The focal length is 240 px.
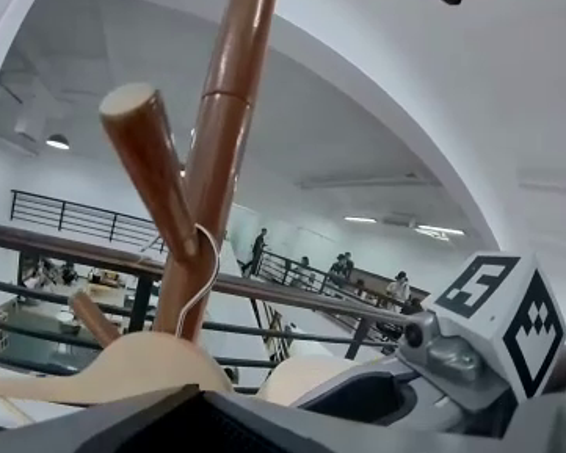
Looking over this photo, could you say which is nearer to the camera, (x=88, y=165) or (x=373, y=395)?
(x=373, y=395)

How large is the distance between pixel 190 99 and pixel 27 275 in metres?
7.100

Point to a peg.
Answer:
[154, 165]

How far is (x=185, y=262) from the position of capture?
0.427ft

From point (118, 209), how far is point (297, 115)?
481.5cm

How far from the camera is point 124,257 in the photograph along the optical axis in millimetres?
747

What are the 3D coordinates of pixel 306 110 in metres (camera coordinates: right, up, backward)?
(0.464, 1.944, -4.068)

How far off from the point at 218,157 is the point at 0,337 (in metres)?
6.848

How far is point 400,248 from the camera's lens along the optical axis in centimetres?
716.3

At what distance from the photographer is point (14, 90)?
1.940 m

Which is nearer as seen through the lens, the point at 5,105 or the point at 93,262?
the point at 93,262

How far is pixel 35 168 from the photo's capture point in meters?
4.046

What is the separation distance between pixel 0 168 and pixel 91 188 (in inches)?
95.13

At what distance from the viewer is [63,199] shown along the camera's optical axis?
14.834 ft

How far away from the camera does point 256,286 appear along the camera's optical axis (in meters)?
1.094

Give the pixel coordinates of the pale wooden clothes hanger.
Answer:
(119, 369)

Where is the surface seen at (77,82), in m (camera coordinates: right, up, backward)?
(-3.653, 3.155, -3.271)

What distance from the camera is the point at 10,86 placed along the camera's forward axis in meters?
1.867

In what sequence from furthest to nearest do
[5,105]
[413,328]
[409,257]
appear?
[409,257], [5,105], [413,328]
